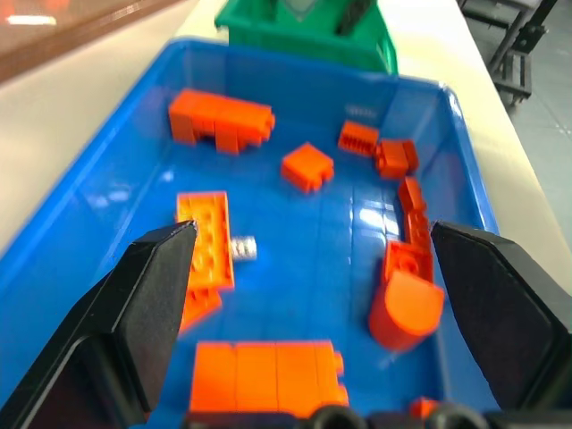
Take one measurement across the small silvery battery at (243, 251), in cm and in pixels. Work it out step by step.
Actual size ≈ 1.4 cm
Edge pixels: (243, 237), (243, 260)
Size in the image = 260 − 237 = 23 px
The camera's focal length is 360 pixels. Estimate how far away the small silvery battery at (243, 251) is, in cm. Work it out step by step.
Depth = focal length × actual size / size in the image = 360 × 1.4 / 23 = 21.9 cm
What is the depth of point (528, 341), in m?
0.06
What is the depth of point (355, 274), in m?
0.22
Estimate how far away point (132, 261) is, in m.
0.07
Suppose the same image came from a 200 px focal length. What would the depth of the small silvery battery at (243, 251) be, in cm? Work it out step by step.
Depth = focal length × actual size / size in the image = 200 × 1.4 / 23 = 12.2 cm
